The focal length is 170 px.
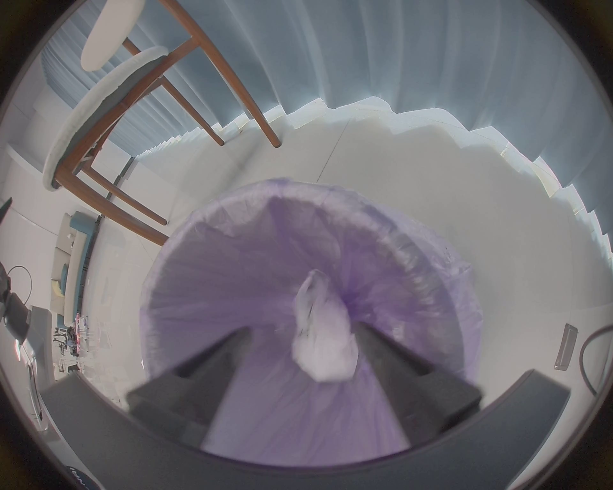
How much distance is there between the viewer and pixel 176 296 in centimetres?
13.8

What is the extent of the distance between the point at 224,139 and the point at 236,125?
99 mm

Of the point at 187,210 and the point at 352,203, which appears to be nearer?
the point at 352,203

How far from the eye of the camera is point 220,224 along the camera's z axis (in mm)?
122

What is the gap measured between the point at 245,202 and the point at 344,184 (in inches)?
12.34

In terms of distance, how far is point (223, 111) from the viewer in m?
0.593

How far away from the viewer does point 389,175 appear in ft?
1.119

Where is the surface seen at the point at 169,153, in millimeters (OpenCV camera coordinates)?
(-1048, -705, 943)

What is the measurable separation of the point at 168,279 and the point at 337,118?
2.007ft

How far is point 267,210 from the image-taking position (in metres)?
0.111

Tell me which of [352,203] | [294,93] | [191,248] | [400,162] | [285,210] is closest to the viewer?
[352,203]

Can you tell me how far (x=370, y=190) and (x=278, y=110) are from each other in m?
0.575

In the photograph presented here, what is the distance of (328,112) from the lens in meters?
0.485

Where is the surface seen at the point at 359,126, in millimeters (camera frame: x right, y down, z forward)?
(164, -357, 419)

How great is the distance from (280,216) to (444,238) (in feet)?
1.067

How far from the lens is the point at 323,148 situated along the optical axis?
16.94 inches

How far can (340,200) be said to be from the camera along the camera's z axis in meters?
0.083

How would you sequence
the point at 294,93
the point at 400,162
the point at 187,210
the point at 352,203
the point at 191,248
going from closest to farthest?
the point at 352,203 → the point at 191,248 → the point at 400,162 → the point at 294,93 → the point at 187,210

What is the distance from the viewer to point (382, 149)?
1.215 feet

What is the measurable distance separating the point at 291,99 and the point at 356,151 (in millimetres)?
327

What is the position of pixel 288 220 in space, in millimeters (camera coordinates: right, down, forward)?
(-12, -17, 117)

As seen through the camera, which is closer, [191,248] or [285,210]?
[285,210]
